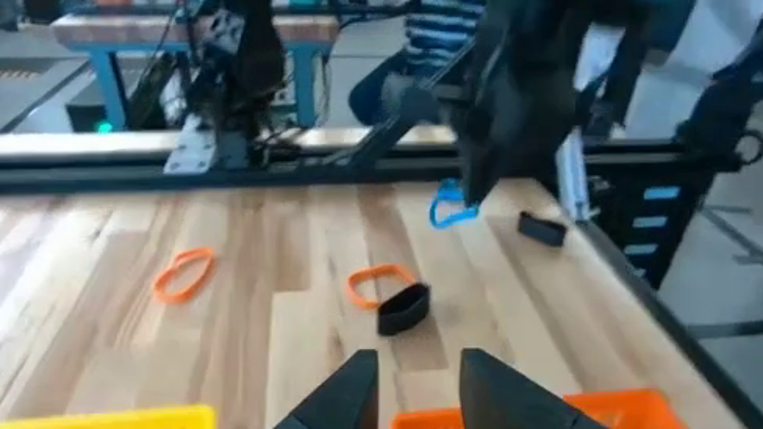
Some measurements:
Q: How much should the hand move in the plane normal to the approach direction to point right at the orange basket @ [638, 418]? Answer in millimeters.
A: Right: 136 mm, down: 112 mm.
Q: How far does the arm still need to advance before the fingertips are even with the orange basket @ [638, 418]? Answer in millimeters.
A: About 145 mm.
